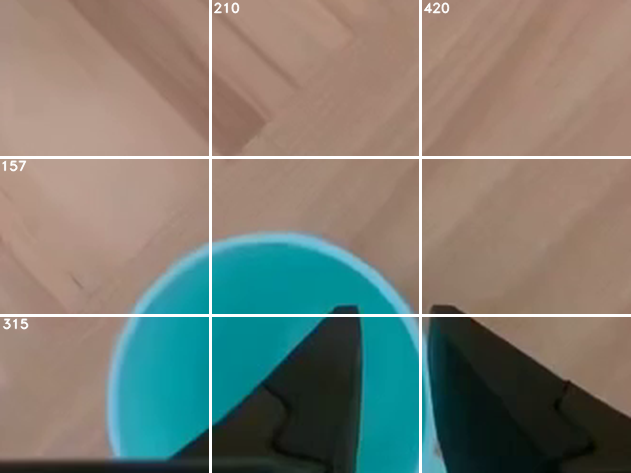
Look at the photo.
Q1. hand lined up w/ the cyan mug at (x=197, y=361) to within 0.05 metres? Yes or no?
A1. no

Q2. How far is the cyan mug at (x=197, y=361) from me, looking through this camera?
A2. 0.199 metres

